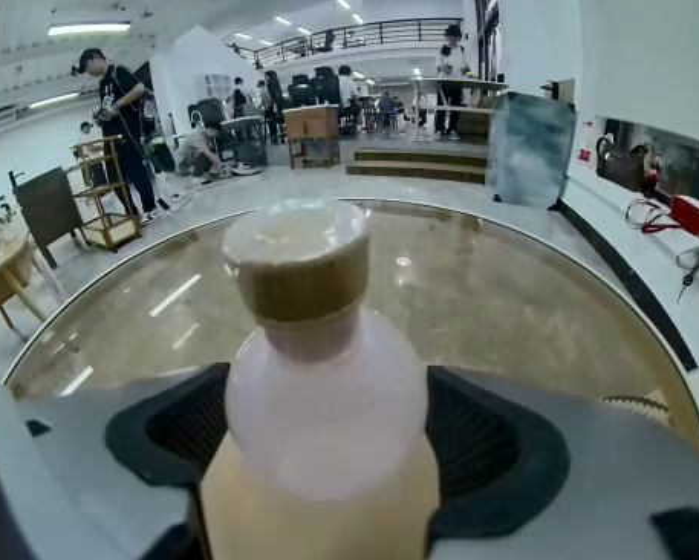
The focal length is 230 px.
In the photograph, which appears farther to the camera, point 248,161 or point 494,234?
point 248,161

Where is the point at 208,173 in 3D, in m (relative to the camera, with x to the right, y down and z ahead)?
(-2.002, -1.488, 2.705)

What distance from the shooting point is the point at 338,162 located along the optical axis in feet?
9.059

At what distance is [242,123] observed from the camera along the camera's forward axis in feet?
8.366

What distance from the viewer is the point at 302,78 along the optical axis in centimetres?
286.3

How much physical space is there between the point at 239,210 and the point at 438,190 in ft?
5.261

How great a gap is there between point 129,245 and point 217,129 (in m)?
2.528

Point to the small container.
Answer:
(321, 450)

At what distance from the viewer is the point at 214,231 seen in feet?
0.956

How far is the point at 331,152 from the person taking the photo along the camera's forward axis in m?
2.539

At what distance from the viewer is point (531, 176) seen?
132.9cm

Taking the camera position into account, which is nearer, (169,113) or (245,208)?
(245,208)

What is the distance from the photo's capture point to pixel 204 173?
2.705 metres

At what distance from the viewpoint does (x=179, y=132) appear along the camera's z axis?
115.79 inches

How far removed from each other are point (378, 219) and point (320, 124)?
2.551 meters

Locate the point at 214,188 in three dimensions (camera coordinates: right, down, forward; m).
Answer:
(-1.528, -1.013, 2.224)

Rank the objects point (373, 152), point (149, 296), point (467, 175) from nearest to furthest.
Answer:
point (149, 296)
point (467, 175)
point (373, 152)

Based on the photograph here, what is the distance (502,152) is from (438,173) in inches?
27.40
